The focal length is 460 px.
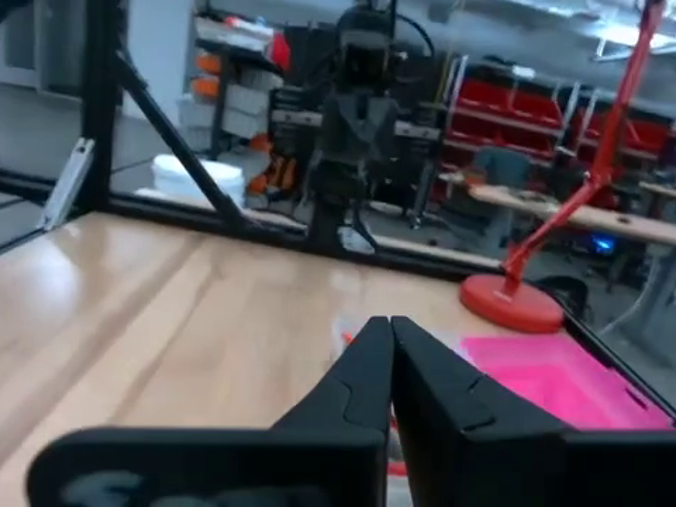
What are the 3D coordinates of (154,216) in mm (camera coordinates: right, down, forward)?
(-282, -57, 703)

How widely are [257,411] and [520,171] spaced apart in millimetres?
3123

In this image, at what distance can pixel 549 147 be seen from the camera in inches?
164.59

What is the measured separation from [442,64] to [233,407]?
4.407m

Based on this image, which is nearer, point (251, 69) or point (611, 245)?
point (251, 69)

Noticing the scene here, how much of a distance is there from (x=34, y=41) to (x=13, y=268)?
566.6 cm

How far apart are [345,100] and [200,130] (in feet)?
7.372

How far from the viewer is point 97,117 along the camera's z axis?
64.8 centimetres

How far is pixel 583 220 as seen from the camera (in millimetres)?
2381

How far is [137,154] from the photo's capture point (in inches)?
165.56

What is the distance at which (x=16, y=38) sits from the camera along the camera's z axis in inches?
189.15

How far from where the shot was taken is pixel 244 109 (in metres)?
2.510

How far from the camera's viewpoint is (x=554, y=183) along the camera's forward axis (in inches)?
116.78

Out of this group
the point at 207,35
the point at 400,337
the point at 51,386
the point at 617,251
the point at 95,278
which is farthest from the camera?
the point at 617,251

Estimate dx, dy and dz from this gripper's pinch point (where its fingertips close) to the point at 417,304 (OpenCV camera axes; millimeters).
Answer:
(97, 51, 514)

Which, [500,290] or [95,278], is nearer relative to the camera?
[95,278]

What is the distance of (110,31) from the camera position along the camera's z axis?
2.003 ft

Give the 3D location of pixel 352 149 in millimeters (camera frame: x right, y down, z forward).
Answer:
(14, -95, 421)

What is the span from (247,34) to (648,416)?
2451 millimetres

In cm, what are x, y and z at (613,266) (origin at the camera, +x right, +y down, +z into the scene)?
(223.5, 10.9, 365.8)

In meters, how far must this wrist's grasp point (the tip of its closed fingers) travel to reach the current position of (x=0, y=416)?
0.312

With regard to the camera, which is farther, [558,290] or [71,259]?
[558,290]

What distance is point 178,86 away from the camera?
472.0cm

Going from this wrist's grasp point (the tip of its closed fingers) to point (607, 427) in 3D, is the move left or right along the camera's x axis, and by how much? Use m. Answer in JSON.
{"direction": "right", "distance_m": 0.231}

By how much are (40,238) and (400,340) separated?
61.1 centimetres

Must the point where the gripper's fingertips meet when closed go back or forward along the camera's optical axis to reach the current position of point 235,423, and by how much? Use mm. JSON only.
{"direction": "forward", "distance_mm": 228}

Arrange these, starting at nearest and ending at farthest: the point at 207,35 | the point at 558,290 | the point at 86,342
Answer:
the point at 86,342 < the point at 558,290 < the point at 207,35
